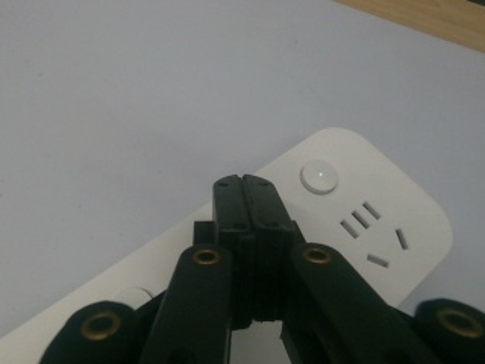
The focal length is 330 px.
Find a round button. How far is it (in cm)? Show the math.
Position in the image: (322, 176)
Edge pixels: (300, 177), (337, 177)
Apparent size = 337 - 300 = 37 px
Actual size: about 1.4 cm
Distance = focal length * actual size / apparent size = 330 * 1.4 / 37 = 12.5 cm
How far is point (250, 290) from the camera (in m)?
0.08
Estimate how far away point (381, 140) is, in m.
0.18
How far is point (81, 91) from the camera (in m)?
0.18
